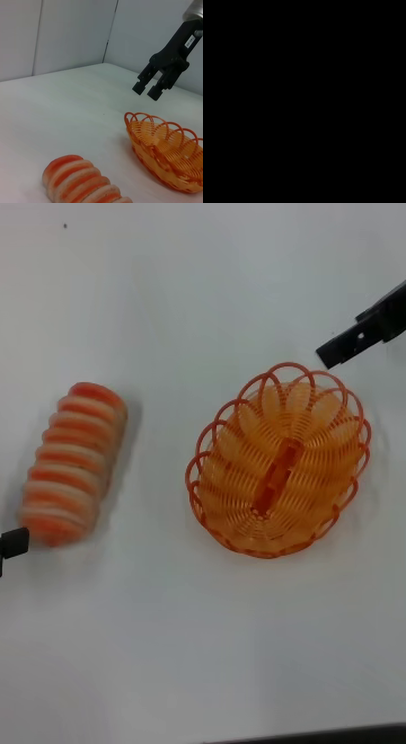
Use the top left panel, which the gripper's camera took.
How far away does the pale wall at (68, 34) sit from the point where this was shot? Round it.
26 inches from the camera.
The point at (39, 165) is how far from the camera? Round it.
It's roughly 12 inches from the lens.
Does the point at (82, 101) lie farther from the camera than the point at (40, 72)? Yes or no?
no
